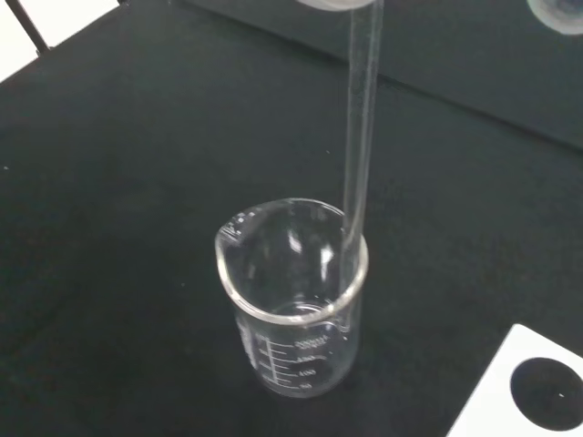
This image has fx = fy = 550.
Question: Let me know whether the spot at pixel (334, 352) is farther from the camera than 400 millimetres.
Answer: No.

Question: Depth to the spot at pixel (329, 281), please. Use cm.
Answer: 30.5 centimetres.

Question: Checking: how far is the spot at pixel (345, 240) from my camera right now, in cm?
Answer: 26.9 centimetres.

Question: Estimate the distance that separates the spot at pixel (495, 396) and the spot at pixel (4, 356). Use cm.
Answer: 27.8 centimetres.

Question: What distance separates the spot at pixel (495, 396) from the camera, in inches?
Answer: 8.8 inches.

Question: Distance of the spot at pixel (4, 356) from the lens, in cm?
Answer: 33.6 centimetres.

